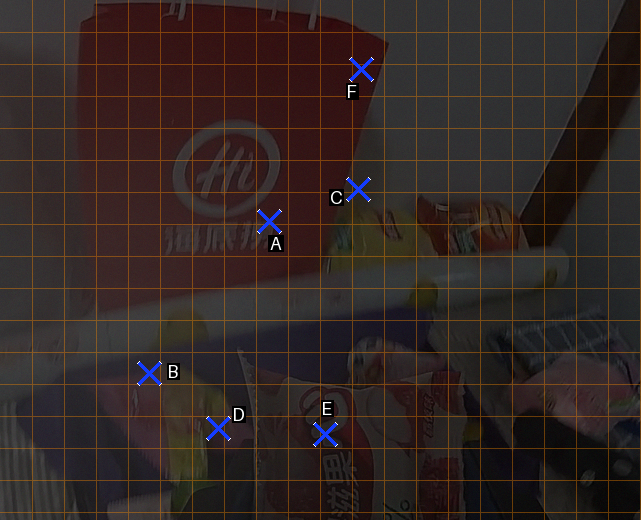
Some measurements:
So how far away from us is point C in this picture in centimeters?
About 57.2 centimeters.
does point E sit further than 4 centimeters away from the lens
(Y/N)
Y.
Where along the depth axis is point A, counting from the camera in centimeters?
About 38.6 centimeters.
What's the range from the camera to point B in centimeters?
About 28.7 centimeters.
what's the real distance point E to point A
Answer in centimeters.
About 29.7 centimeters.
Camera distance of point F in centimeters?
About 32.7 centimeters.
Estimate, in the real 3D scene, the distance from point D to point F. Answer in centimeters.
About 28.6 centimeters.
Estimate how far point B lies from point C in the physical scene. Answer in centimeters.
About 37.1 centimeters.
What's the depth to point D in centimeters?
About 27.7 centimeters.
